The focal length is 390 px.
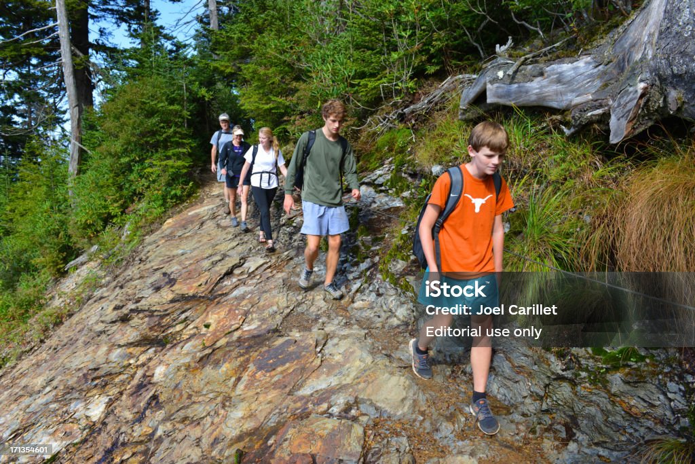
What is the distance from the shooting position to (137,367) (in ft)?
15.2

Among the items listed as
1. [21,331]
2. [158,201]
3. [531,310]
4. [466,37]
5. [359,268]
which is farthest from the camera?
[158,201]

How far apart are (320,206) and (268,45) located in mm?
6817

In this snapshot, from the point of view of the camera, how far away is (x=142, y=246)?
8727mm

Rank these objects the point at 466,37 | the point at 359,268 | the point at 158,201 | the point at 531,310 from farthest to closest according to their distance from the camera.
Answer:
the point at 158,201 > the point at 466,37 > the point at 359,268 > the point at 531,310

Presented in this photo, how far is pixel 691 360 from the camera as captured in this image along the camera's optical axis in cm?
296

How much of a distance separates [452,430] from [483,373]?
1.72 feet

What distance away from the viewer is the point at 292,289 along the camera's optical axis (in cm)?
539

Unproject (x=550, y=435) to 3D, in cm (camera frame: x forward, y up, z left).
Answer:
(288, -151, -151)

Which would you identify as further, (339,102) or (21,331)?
(21,331)

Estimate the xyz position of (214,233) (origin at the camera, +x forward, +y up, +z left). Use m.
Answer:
(8.00, -0.03, 2.74)

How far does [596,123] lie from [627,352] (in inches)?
93.1

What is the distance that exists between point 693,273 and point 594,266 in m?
0.67

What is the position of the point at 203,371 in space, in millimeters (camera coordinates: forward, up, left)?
(4195, -1514, 1562)

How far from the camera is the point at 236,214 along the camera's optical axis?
8.60 metres

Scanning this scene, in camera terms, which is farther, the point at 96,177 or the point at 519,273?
the point at 96,177

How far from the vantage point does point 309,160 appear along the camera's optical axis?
4.69 metres

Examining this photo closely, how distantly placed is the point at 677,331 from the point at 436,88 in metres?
5.29

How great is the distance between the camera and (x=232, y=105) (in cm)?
1452

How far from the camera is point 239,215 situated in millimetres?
8539

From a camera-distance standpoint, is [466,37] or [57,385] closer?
[57,385]

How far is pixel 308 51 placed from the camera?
8836mm

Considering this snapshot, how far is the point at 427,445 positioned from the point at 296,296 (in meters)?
2.73
